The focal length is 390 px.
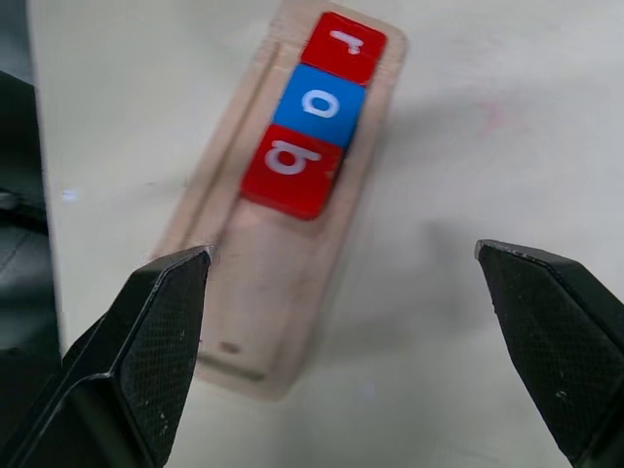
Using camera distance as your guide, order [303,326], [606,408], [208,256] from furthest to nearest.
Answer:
[303,326]
[208,256]
[606,408]

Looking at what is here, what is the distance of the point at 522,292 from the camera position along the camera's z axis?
8.4 centimetres

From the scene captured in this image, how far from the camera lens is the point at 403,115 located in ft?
0.589

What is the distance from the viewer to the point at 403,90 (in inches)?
7.25

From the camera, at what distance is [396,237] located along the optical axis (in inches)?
6.25

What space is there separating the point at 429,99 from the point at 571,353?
0.479 feet

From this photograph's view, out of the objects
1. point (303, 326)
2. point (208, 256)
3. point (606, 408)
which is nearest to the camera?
point (606, 408)

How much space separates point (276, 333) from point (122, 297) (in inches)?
3.14

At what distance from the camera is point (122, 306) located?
6.7 cm

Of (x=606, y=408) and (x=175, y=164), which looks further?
(x=175, y=164)

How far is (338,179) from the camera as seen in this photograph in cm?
16.0

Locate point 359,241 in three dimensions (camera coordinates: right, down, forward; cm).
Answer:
(2.1, 0.3, 15.5)

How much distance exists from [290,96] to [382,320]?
0.099 meters

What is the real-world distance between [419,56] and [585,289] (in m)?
0.159

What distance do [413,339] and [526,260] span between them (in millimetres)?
72

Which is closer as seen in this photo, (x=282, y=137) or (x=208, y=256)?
(x=208, y=256)

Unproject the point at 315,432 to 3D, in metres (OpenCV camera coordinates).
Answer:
(0.003, 0.069, 0.134)

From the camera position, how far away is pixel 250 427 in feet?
0.437

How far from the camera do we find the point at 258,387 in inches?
5.41

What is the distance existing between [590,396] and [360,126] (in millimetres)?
134

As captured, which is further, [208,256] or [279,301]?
[279,301]

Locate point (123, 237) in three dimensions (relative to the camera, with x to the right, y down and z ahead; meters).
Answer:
(-0.072, 0.001, 0.150)

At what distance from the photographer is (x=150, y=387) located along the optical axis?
0.212 feet
